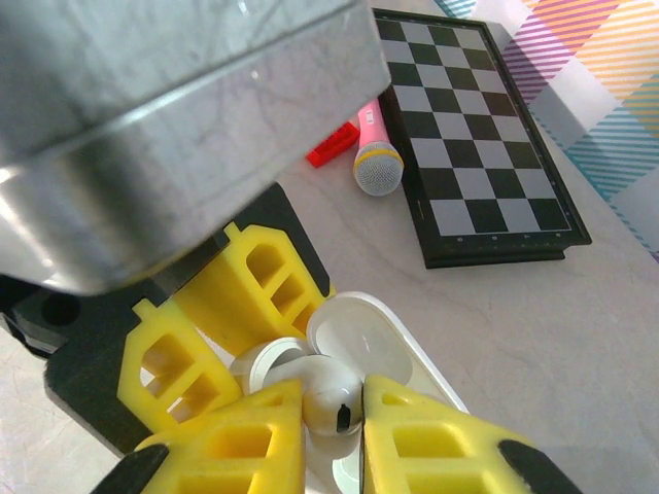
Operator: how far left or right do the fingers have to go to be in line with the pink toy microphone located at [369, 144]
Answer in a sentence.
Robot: Measured sideways from the fingers, the position of the pink toy microphone located at [369, 144] is 4.3 cm to the right.
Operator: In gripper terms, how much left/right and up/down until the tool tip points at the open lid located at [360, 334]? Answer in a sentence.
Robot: To point right at the open lid located at [360, 334], I need to shift 0.7 cm to the right and 0.9 cm up.
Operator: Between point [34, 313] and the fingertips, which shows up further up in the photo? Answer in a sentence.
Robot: In the photo, point [34, 313] appears further up.
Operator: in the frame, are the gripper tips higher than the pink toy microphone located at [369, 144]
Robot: No.
